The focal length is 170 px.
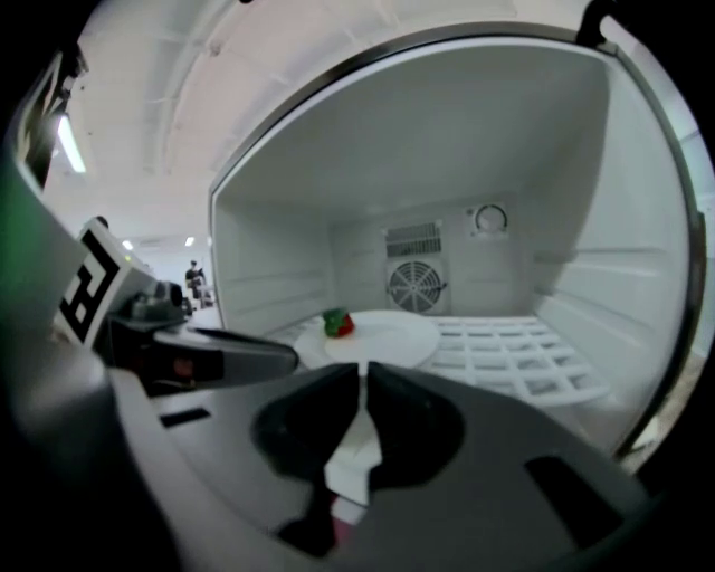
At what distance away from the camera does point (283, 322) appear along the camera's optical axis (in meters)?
0.245

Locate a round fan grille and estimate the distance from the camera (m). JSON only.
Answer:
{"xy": [416, 287], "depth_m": 0.254}

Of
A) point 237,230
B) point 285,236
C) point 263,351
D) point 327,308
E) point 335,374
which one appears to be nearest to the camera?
point 335,374

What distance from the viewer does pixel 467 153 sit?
4.48 inches

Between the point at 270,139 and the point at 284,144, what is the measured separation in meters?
0.012

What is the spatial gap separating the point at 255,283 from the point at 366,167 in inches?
7.86

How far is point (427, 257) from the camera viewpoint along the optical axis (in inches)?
9.71

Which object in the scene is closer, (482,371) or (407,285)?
(482,371)

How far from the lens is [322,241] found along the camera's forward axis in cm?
32.1

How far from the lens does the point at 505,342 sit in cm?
13.1

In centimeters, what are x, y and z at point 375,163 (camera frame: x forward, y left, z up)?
(14.0, -1.4, 11.4)

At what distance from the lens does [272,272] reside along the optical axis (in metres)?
0.232

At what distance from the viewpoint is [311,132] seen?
0.094 metres

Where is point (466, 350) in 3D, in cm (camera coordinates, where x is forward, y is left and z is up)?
(13.5, -9.8, -6.2)

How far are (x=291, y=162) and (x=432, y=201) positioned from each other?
0.656 feet

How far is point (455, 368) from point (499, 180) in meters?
0.211

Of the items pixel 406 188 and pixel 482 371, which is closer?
pixel 482 371

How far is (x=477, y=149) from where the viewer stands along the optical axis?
0.343 feet
